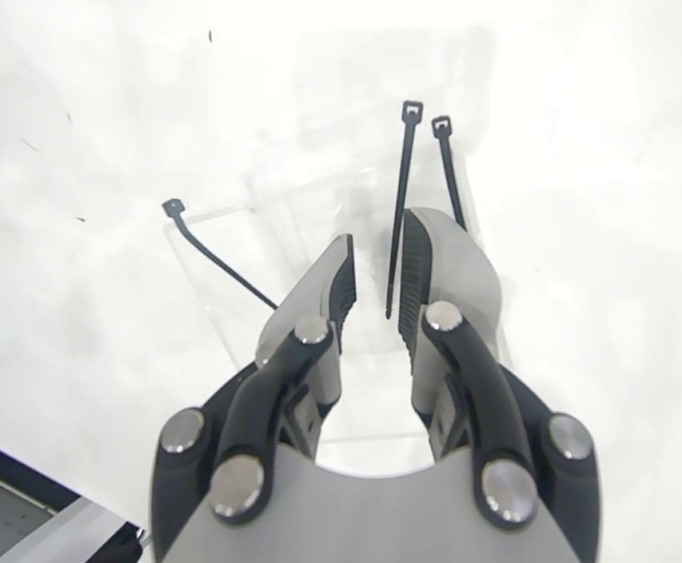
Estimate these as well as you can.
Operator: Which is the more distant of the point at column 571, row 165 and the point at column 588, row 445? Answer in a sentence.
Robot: I think the point at column 571, row 165.
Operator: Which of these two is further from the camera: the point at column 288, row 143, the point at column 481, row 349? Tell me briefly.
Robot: The point at column 288, row 143, by depth.
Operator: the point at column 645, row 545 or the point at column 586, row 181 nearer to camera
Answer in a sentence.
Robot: The point at column 586, row 181 is closer.
